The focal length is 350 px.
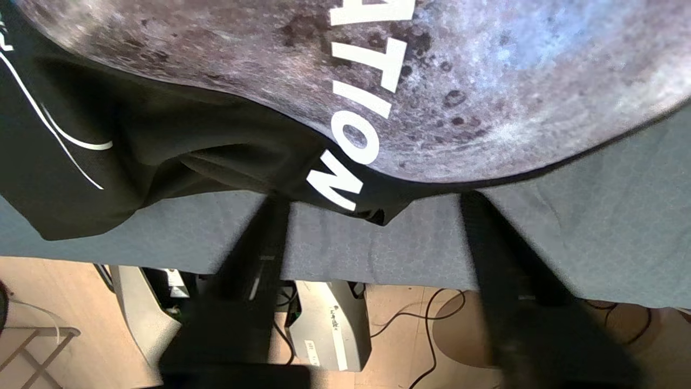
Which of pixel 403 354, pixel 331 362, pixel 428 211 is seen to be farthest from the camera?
pixel 403 354

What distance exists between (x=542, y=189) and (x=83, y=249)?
0.313 metres

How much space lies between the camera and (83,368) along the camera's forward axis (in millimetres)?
1369

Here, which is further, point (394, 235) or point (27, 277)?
point (27, 277)

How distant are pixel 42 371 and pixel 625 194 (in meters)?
1.875

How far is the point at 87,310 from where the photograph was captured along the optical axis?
3.928 feet

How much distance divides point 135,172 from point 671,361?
1.185 m

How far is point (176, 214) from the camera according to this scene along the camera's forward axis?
21.9 cm

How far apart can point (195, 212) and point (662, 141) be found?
256 millimetres

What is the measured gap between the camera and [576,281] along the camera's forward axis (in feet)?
0.758

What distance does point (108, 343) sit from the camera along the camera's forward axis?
1283 millimetres

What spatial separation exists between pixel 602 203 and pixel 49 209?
11.35 inches

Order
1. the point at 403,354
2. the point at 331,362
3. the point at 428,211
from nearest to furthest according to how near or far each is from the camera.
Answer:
the point at 428,211, the point at 331,362, the point at 403,354

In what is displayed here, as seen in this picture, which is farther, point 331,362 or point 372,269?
point 331,362

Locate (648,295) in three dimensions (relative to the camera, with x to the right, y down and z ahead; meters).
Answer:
(0.205, 0.067, 0.234)

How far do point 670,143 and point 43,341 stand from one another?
1794 millimetres

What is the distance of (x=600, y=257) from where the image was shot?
0.214 m

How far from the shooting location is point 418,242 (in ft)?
0.730

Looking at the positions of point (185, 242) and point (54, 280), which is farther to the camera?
point (54, 280)

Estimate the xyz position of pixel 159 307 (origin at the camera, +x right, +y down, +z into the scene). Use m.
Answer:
(-0.418, 0.247, 0.772)

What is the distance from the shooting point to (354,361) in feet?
2.670

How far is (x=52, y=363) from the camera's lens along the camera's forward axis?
136.4 cm

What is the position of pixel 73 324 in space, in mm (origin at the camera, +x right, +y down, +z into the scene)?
(-984, 458, 1241)
